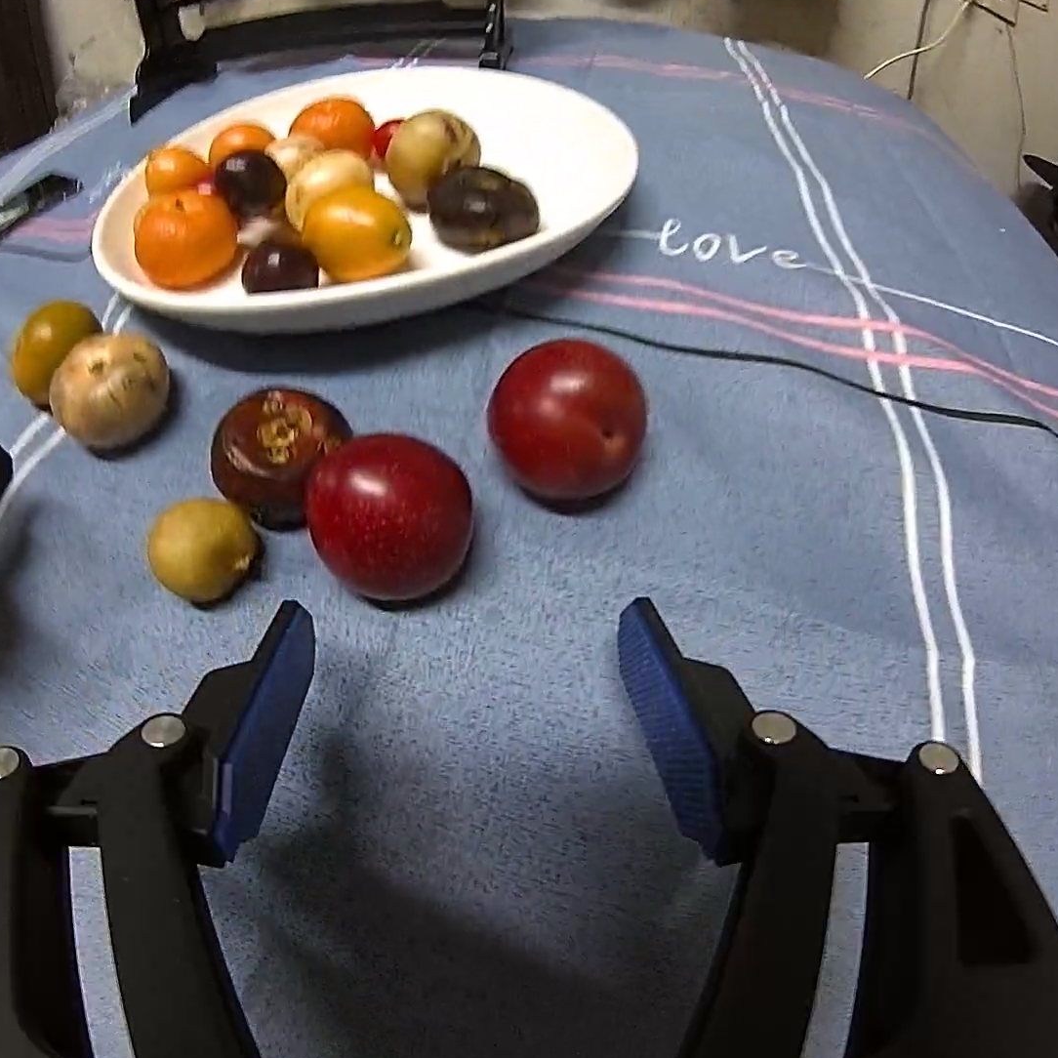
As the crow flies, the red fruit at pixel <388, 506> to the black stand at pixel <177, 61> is 59.5 cm.
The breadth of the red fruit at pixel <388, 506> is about 3.7 cm.
